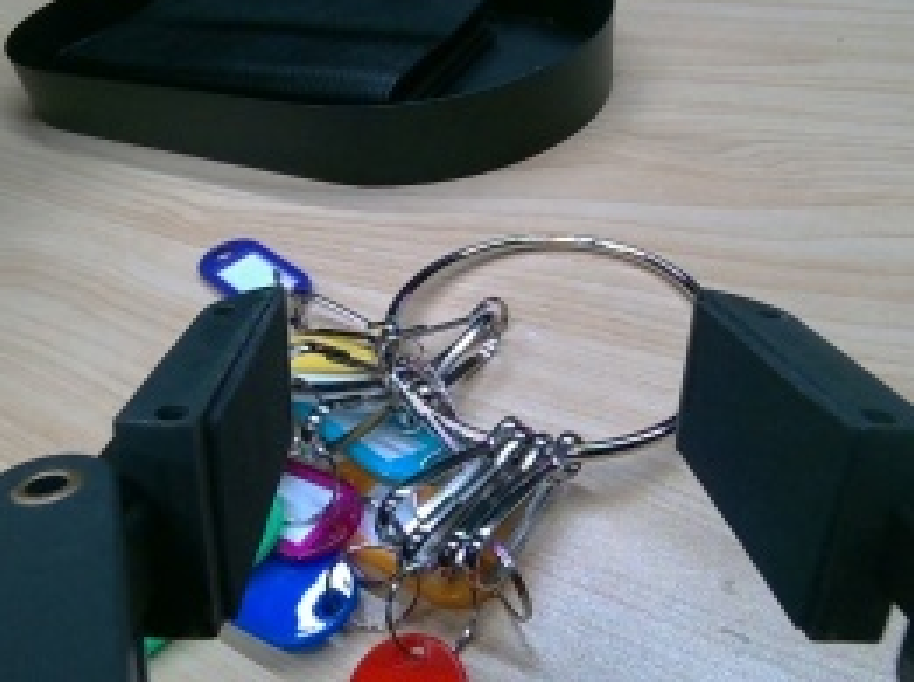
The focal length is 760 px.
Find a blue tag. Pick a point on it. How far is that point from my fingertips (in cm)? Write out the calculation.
Where the fingertips would meet: at (485, 376), depth ≈ 11.2 cm
Blue tag: at (299, 596), depth ≈ 14.3 cm
Forward = object depth − fingertip depth = 14.3 − 11.2 = 3.1 cm
Right of the fingertips ≈ -3.2 cm
Down from the fingertips ≈ 4.4 cm
Total distance = √(forward² + right² + down²) = √(3.1² + (-3.2)² + 4.4²) = 6.3 cm
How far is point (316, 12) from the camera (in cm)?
34.8
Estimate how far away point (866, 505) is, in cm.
7.3
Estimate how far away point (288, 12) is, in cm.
35.2
